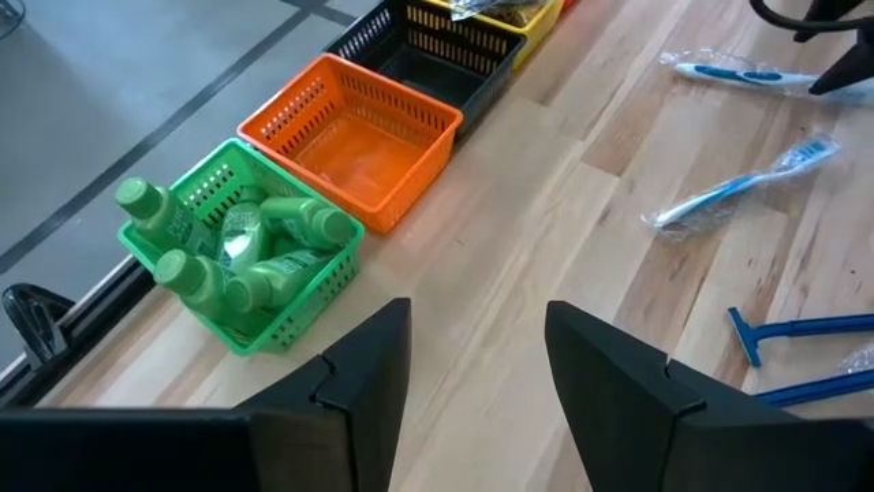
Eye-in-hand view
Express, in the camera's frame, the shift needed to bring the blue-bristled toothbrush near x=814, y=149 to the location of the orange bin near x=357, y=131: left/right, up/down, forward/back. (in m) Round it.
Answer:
left: 0.38 / up: 0.03 / forward: 0.06
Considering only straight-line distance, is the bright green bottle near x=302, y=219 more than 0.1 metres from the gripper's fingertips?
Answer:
Yes
